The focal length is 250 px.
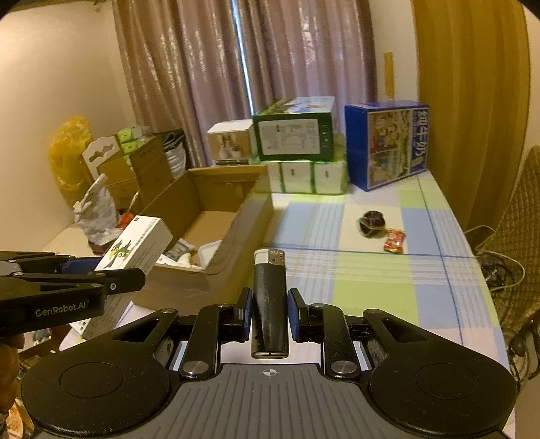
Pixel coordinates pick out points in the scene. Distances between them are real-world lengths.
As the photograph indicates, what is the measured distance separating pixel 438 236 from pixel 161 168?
60.94 inches

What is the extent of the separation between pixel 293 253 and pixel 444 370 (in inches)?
18.73

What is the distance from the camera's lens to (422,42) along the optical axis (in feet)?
1.67

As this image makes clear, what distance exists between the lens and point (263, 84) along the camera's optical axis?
145.2cm

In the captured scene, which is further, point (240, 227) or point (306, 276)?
point (306, 276)

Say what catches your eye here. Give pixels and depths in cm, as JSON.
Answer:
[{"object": "black lighter", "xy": [270, 301], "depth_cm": 14.4}]

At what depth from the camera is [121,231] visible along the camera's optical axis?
1.13 metres

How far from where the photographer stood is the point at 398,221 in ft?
1.80

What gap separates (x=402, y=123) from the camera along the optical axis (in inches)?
23.26

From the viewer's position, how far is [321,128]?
582 mm

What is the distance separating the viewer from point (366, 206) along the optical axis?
61.5 cm

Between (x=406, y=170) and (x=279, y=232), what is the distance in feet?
1.50

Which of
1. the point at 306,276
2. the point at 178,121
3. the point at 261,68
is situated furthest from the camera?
the point at 178,121

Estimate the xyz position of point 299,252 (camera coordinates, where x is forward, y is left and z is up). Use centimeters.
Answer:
(52.2, -6.5, -3.8)

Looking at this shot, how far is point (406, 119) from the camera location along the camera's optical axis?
23.10 inches

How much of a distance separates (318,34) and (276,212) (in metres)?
1.30

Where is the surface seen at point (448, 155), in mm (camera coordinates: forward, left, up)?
(710, -647, 284)
